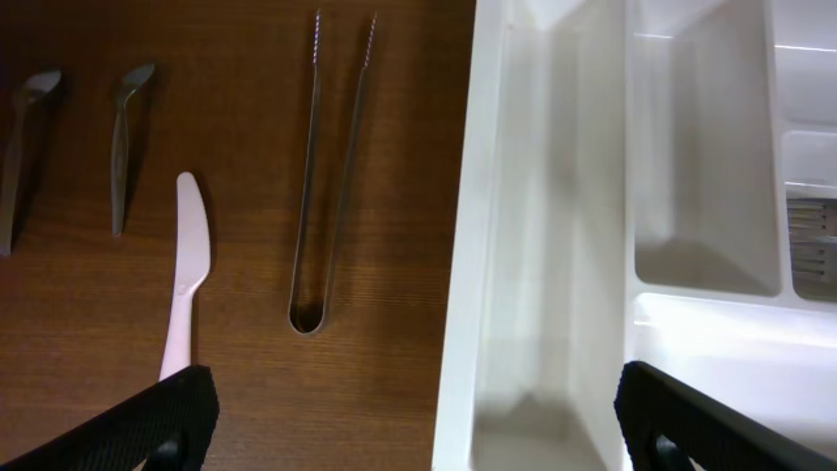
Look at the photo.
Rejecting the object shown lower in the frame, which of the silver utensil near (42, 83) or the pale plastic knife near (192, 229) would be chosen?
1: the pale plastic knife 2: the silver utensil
2
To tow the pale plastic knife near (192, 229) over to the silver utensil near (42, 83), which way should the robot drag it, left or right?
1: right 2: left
2
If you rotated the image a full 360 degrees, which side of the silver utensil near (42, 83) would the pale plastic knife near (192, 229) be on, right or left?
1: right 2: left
1
